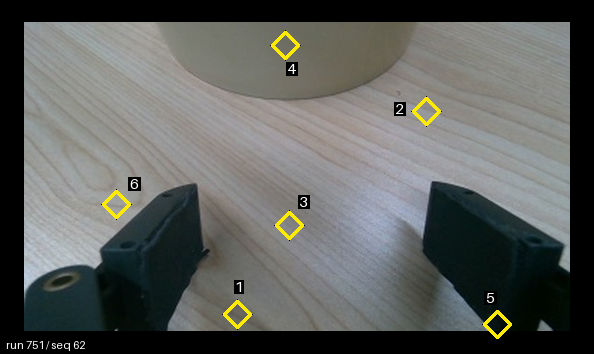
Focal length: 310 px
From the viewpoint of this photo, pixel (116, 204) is 4.3 inches away.
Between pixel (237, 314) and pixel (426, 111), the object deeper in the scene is pixel (426, 111).
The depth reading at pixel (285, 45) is 4.4 inches.
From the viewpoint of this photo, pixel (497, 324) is 2.6 inches away.
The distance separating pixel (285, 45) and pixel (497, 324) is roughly 4.0 inches.
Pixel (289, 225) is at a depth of 4.2 inches.
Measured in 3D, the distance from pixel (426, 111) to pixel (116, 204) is 5.1 inches.
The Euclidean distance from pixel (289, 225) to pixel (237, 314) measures 1.3 inches.
